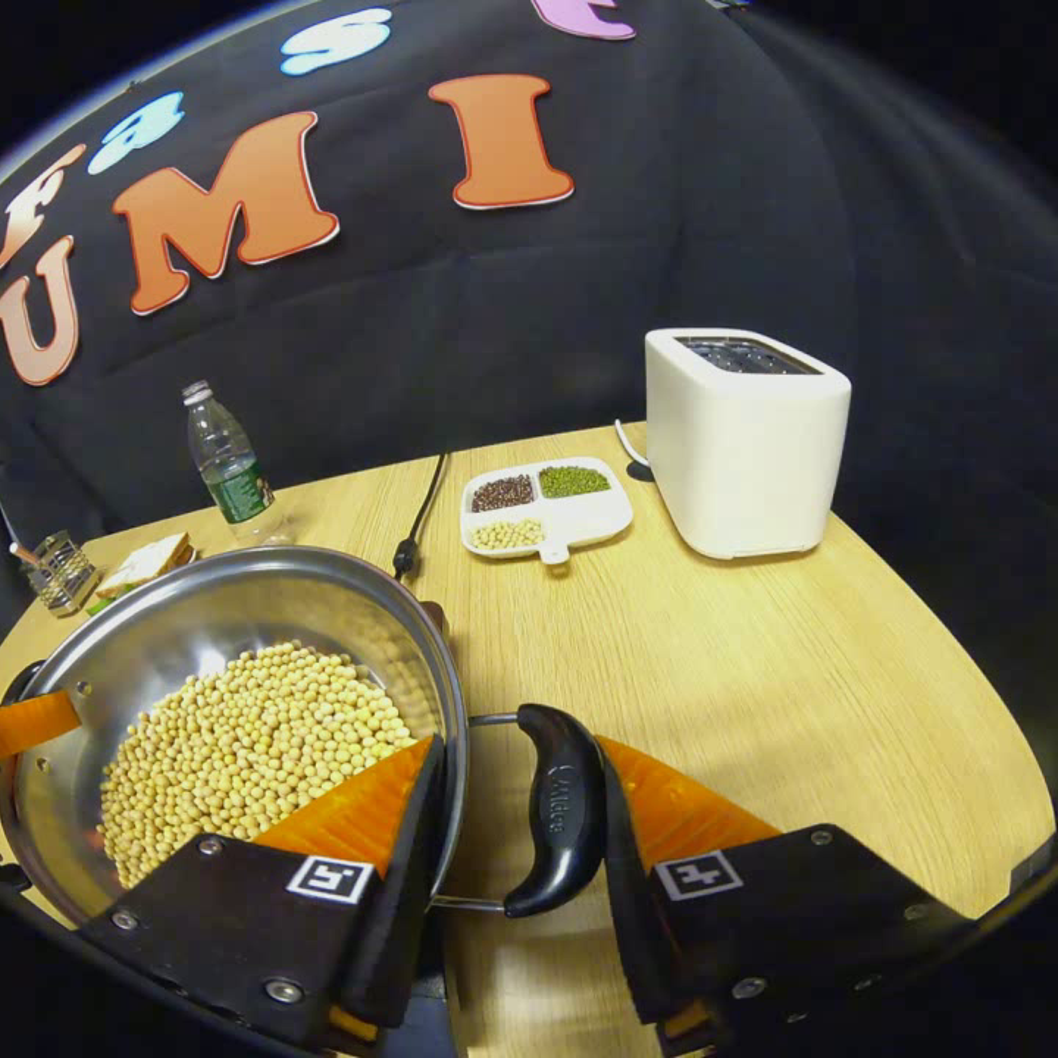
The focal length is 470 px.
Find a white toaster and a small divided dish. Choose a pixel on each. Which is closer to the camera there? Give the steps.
White toaster: at (750, 406), depth ≈ 25.3 cm
Small divided dish: at (587, 516), depth ≈ 41.6 cm
Comparison: 25.3 < 41.6
Closer: white toaster
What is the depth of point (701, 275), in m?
0.52
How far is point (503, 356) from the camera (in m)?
0.60
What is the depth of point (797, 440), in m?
0.26
